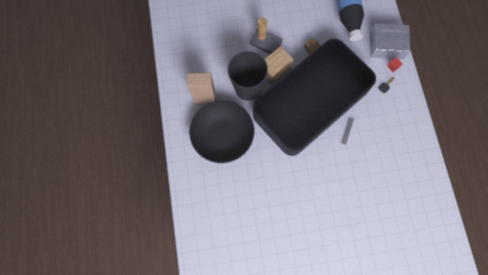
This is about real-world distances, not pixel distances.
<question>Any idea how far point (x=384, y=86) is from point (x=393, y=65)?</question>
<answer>5.4 cm.</answer>
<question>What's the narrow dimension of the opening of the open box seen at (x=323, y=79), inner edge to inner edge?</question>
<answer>14.2 cm.</answer>
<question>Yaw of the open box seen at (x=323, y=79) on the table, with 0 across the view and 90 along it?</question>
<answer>41°.</answer>
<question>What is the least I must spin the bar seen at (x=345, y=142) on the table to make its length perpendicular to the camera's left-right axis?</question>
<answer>23°.</answer>
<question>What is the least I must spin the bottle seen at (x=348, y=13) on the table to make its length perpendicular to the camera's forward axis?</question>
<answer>84°.</answer>
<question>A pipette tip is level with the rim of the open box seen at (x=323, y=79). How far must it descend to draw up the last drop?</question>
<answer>5.0 cm.</answer>
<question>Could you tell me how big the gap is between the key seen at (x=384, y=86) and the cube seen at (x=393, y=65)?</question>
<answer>1.1 cm.</answer>
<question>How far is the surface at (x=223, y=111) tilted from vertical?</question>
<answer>48°.</answer>
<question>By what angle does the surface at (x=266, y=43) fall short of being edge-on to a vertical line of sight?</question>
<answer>89°.</answer>
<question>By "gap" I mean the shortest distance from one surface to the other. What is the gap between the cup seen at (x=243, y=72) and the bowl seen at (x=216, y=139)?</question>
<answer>2.2 cm.</answer>
